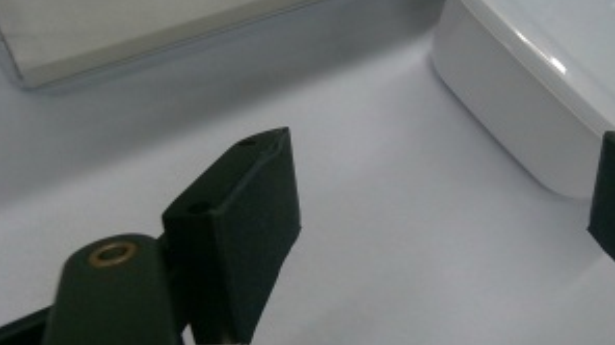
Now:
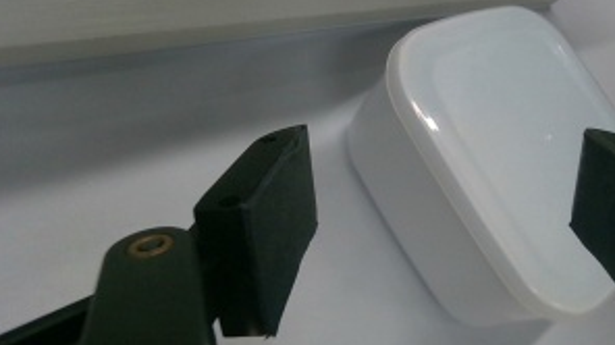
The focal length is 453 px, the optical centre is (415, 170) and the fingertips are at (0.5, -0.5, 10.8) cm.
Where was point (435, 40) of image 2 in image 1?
out of view
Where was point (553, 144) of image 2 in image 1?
out of view
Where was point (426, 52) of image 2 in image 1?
out of view
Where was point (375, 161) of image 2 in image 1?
[459, 67]
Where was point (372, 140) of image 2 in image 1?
[455, 46]
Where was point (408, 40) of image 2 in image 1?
out of view
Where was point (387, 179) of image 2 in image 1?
[473, 81]
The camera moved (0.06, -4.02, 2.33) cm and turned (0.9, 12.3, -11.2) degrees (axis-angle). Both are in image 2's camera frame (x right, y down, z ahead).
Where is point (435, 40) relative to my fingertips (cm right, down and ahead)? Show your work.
In image 1: out of view, so can't triangulate
Depth ≈ 17.4 cm
Right of the camera = (x − centre x) × depth ÷ focal length = (435 − 415) × 17.4 ÷ 453 = 0.8 cm
Down from the camera = (y − centre y) × depth ÷ focal length = (40 − 170) × 17.4 ÷ 453 = -5.0 cm
From the fingertips = (right, down, depth) − fingertips = (0.8, -5.0, 17.4) − (0.5, -0.5, 10.8) = (0.3, -4.5, 6.6) cm
Between the fingers? no
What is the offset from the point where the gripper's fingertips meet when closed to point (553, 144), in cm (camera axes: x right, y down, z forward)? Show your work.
In image 1: out of view, so can't triangulate
Depth ≈ 18.7 cm
Right of the camera = (x − centre x) × depth ÷ focal length = (553 − 415) × 18.7 ÷ 453 = 5.7 cm
Down from the camera = (y − centre y) × depth ÷ focal length = (144 − 170) × 18.7 ÷ 453 = -1.1 cm
From the fingertips = (right, down, depth) − fingertips = (5.7, -1.1, 18.7) − (0.5, -0.5, 10.8) = (5.2, -0.6, 7.9) cm
Between the fingers? no
